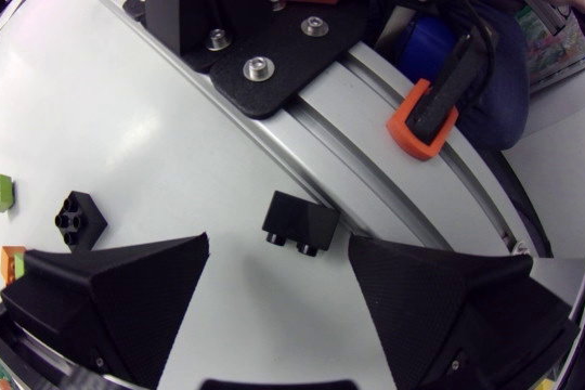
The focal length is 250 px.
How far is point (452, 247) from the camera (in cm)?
9.5
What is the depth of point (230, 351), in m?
0.12
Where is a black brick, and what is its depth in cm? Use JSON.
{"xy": [301, 225], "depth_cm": 11.0}
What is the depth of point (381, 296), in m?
0.07
